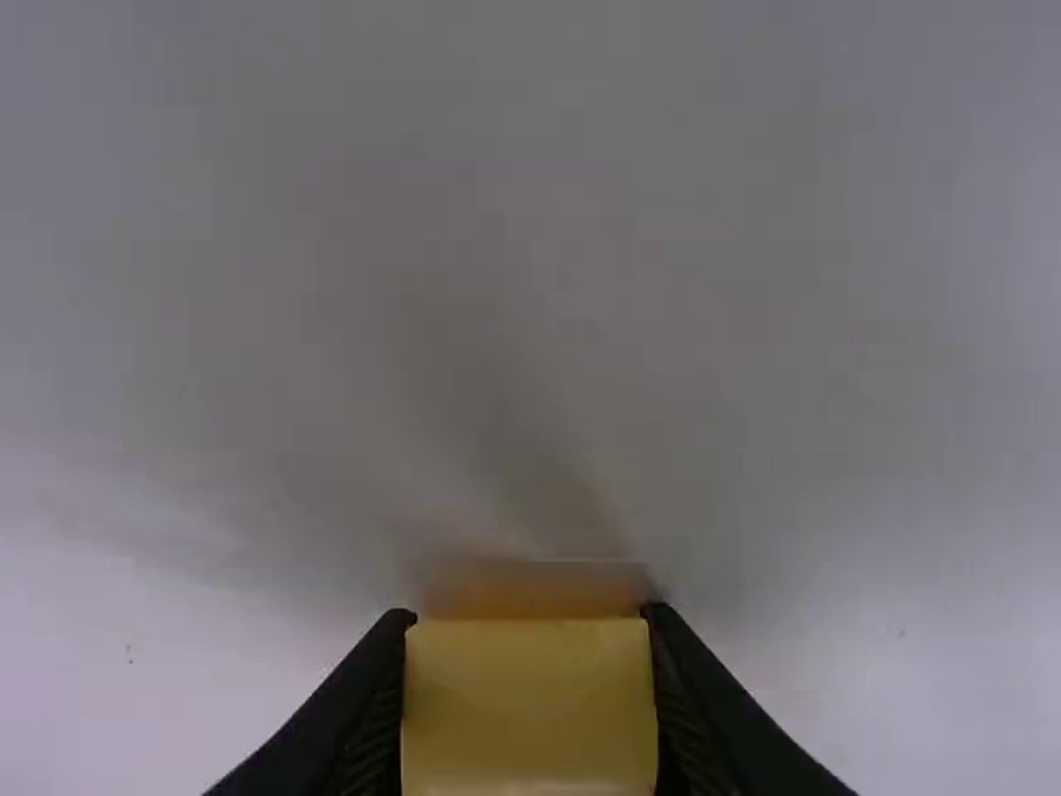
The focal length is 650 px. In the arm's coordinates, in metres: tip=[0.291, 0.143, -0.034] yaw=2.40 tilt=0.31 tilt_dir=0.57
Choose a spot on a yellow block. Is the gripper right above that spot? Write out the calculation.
Yellow block: at (531, 715)
Going straight down, the gripper lands at: (540, 605)
Error right in the image: about 0.000 m
Error up in the image: about 0.008 m, after correcting for the viewing angle (in raw pixels, the point is below the landing spot)
Image right, in the arm's axes = (cos(yaw), sin(yaw)) = (cos(2.40), sin(2.40)) = (-0.737, 0.675)
Image up, in the arm's axes = (-sin(yaw), cos(yaw)) = (-0.675, -0.737)
Move = error right * image right + error up * image up = 0.000 * (-0.737, 0.675) + 0.008 * (-0.675, -0.737) = (-0.005, -0.006) m
New position = tip + move = (0.291, 0.143) + (-0.005, -0.006) = (0.286, 0.137) m
Length of the move = sqrt((-0.005)^2 + (-0.006)^2) = 0.008 m
Lined up (within 0.02 m)? 0.008 < 0.02, so yes
